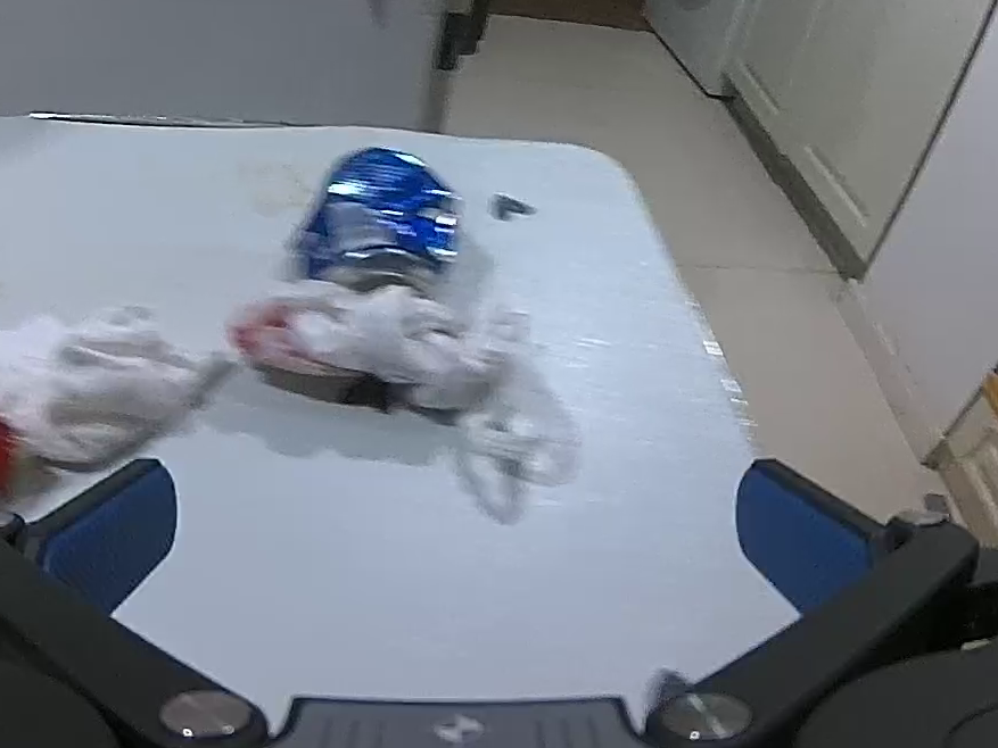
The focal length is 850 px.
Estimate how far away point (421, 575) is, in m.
0.354
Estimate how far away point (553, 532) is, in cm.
38.2
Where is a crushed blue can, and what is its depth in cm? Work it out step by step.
Position in the image: (385, 223)
Edge pixels: (314, 206), (457, 235)
Span in pixels = √((457 − 314)² + (235 − 206)²) = 146 px
Real span ≈ 8.1 cm
Distance from the camera = focal length × real span ÷ span in pixels = 850 × 8.1 ÷ 146 = 47.2 cm
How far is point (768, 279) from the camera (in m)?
1.832
